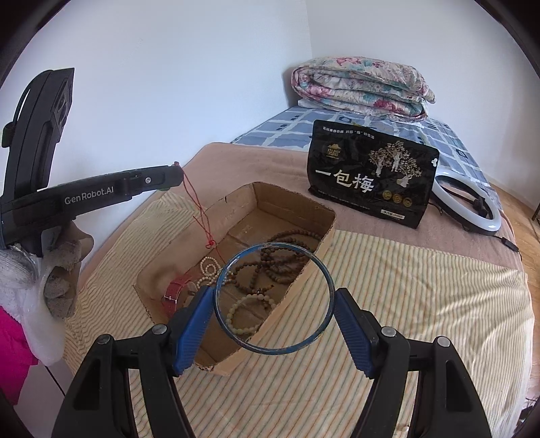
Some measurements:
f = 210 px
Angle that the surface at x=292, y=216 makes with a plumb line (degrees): 16
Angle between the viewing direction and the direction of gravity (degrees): 46
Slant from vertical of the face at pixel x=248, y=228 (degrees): 88
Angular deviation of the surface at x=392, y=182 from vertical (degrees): 30
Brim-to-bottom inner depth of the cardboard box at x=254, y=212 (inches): 2.2
